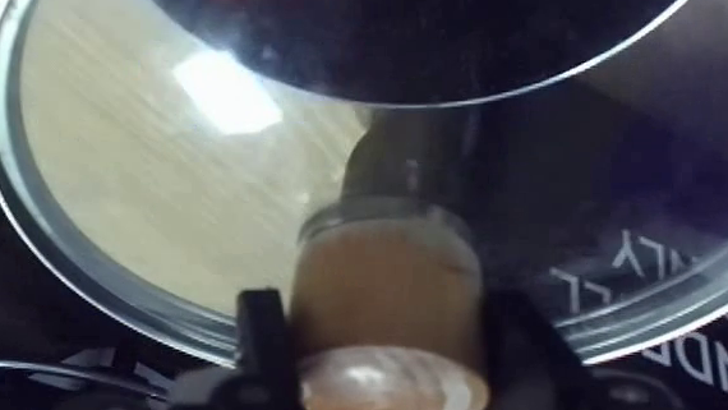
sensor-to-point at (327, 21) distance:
15.9 cm.
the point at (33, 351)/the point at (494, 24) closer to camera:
The point at (494, 24).
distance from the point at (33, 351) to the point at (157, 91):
236.3 cm.
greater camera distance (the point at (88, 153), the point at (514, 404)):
The point at (88, 153).
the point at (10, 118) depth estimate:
18.7 cm.
